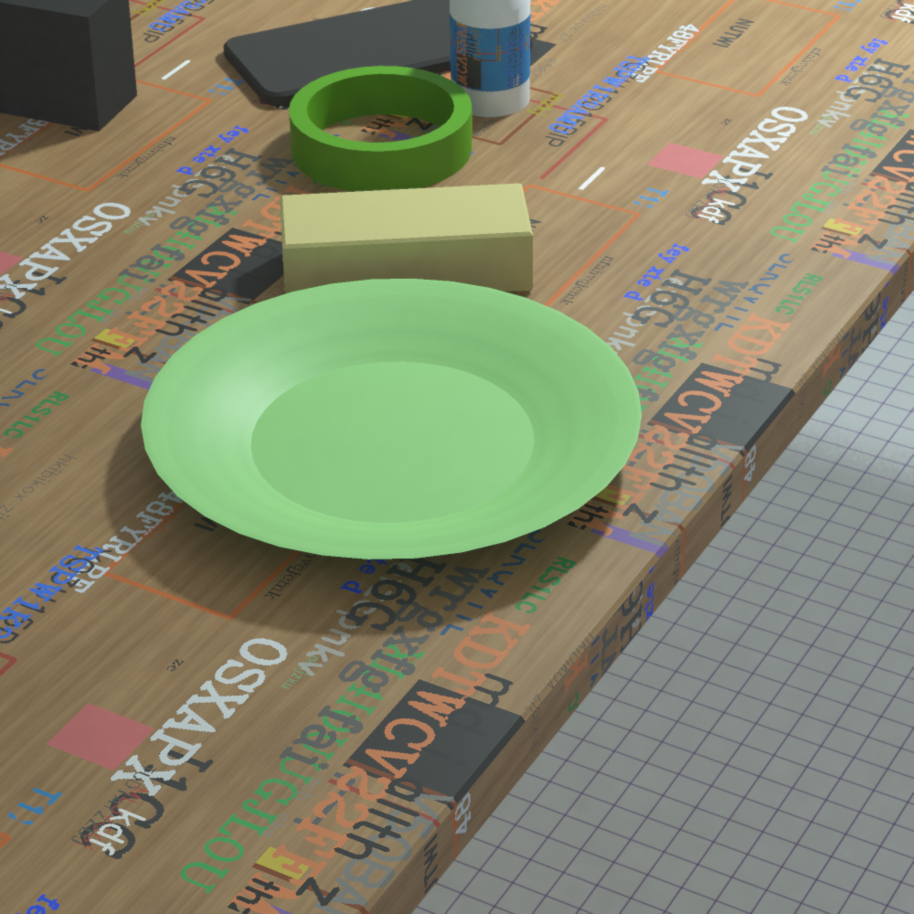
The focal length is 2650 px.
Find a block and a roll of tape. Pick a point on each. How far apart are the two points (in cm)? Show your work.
Block: pixel (409, 237), depth ≈ 123.6 cm
Roll of tape: pixel (380, 158), depth ≈ 132.6 cm
Offset in the image plane ≈ 4.9 cm
Depth offset = 132.6 - 123.6 = 9.0 cm
Total distance = √(offset in the image plane² + depth offset²) = √(4.9² + 9.0²) = 10.2 cm
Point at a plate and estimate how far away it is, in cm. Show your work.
Position in the image: (391, 419)
Edges: (142, 419), (640, 419)
Apparent size = 640 - 142 = 498 px
Actual size ≈ 21.4 cm
Distance from the camera = focal length × actual size / apparent size = 2650 × 21.4 / 498 = 113.9 cm
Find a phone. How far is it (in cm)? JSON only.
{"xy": [343, 47], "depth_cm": 145.5}
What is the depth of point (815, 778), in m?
2.174
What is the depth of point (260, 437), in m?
1.154
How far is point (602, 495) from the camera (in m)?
1.122
